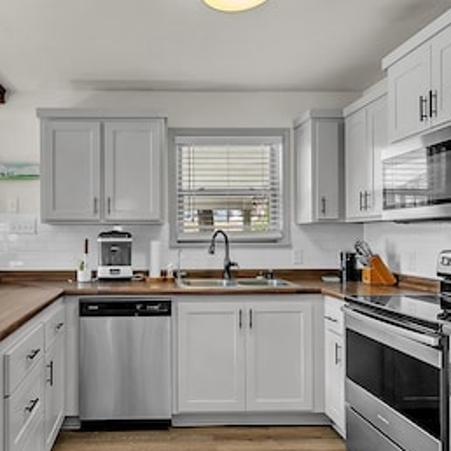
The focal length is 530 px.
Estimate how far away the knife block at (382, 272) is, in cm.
361.5
